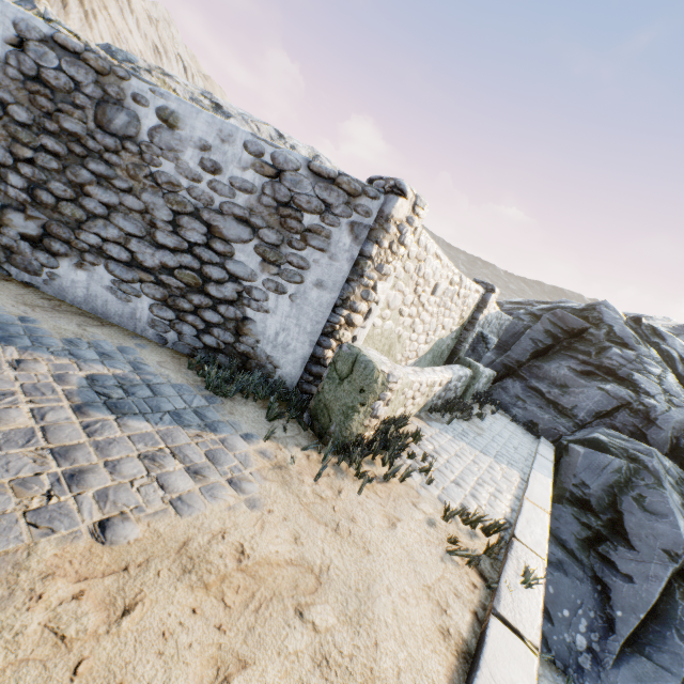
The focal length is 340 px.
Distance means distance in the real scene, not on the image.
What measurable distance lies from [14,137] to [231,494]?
4.99 metres

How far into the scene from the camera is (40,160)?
4.18 m

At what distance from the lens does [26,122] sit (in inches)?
161

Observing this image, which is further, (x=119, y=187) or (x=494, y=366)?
(x=494, y=366)

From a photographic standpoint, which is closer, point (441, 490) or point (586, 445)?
point (441, 490)

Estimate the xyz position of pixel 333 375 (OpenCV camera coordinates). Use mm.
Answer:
(-99, 415, 4211)

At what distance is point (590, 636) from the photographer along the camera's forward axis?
699cm

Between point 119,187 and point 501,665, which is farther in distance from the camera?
point 119,187

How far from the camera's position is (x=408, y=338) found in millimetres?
6770

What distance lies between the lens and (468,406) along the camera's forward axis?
346 inches

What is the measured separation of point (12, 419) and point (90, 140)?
346 centimetres

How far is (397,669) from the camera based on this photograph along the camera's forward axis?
2.08 metres

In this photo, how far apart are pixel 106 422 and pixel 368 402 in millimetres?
2571

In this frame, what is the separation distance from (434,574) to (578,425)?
842 centimetres

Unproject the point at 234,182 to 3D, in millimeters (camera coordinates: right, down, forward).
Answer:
(-1315, -1956, 4188)

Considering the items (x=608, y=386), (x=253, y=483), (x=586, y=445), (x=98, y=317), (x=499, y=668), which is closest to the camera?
(x=499, y=668)

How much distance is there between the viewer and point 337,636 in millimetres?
2105

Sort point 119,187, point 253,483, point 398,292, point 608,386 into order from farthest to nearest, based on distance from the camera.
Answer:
1. point 608,386
2. point 398,292
3. point 119,187
4. point 253,483

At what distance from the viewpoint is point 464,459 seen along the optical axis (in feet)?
18.9

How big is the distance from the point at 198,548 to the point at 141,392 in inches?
73.0

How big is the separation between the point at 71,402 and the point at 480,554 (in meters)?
4.14

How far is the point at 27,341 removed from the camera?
3400 mm

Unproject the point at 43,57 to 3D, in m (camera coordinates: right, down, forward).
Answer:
(-3.44, -3.28, 3.94)
